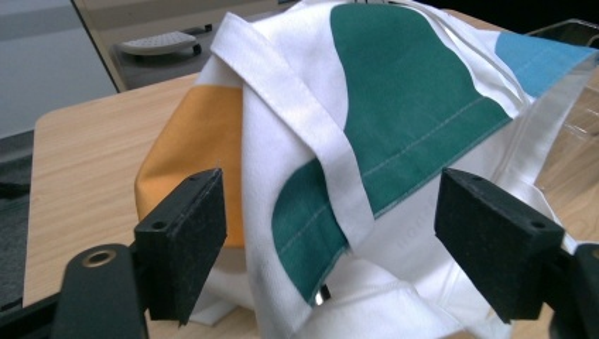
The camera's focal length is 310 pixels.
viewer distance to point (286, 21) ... 17.2 centimeters
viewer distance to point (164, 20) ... 128.3 centimeters
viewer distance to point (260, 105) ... 14.4 centimeters
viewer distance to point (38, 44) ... 109.4 centimeters
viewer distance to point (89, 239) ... 27.6 centimeters
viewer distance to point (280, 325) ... 11.3 centimeters
